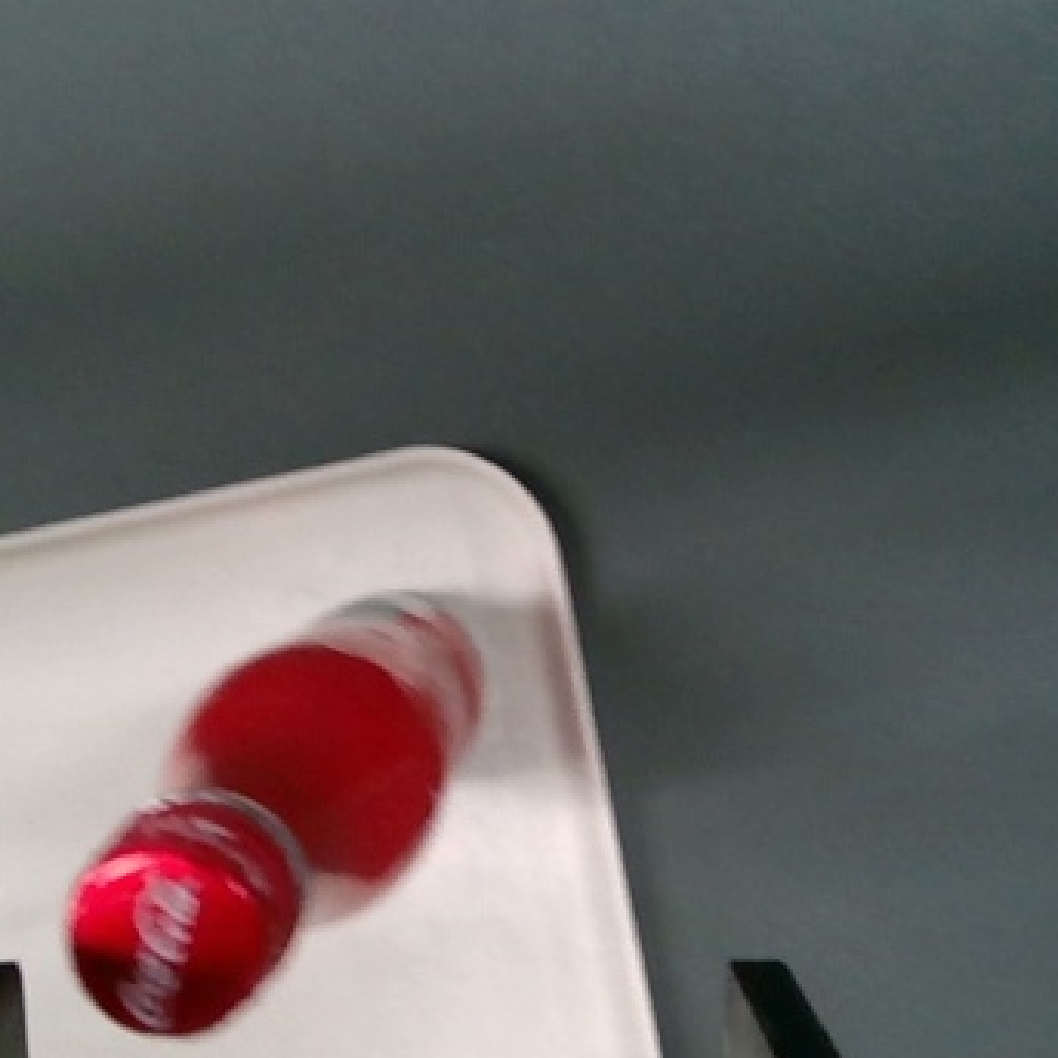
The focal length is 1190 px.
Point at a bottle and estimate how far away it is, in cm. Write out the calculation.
Location: (316, 754)
Edges: (179, 738), (381, 890)
Size in pixels = √((381 - 179)² + (890 - 738)²) = 253 px
Real size ≈ 4.4 cm
Distance from the camera = focal length · real size / size in pixels = 1190 · 4.4 / 253 = 20.7 cm
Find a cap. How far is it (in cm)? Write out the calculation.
Location: (186, 908)
Edges: (103, 1008), (267, 816)
Size in pixels = √((267 - 103)² + (1008 - 816)²) = 253 px
Real size ≈ 3.4 cm
Distance from the camera = focal length · real size / size in pixels = 1190 · 3.4 / 253 = 16.0 cm
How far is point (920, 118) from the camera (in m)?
0.307
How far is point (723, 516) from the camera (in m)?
0.319
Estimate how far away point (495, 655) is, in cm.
32.4
